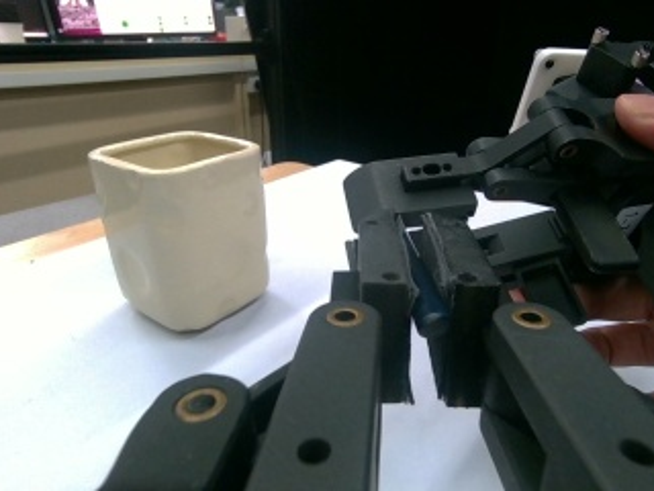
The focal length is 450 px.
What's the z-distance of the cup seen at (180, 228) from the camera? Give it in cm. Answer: About 25.4cm.
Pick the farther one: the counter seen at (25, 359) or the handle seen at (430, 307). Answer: The counter.
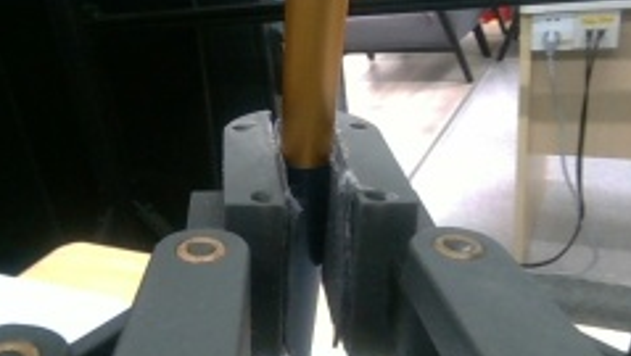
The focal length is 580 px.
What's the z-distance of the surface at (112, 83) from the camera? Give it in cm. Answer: About 145.8cm.
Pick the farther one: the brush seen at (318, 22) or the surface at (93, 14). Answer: The surface at (93, 14).
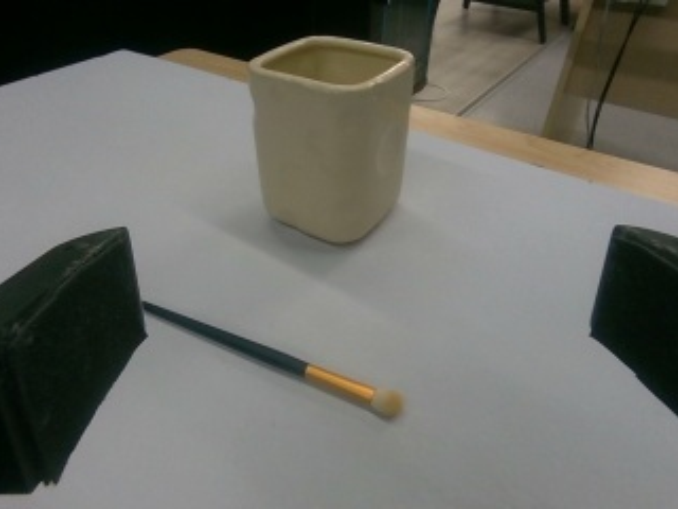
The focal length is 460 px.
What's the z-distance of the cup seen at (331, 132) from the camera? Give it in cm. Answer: About 25.1cm.
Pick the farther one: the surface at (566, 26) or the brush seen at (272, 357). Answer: The surface at (566, 26).
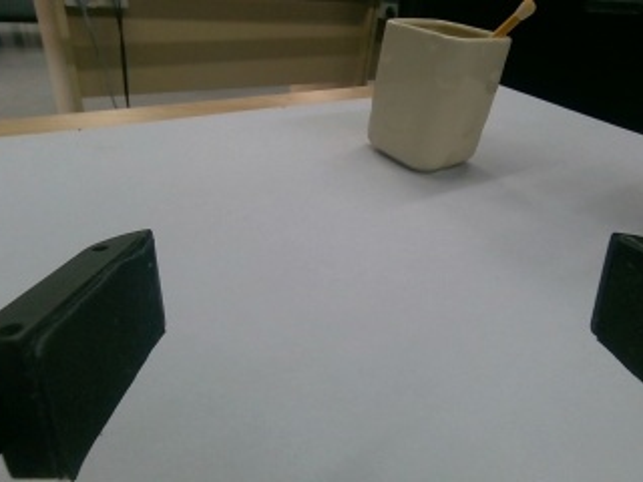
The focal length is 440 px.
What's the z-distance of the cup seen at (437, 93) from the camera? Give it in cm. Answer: About 32.9cm.
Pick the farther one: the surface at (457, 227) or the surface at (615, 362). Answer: The surface at (457, 227).
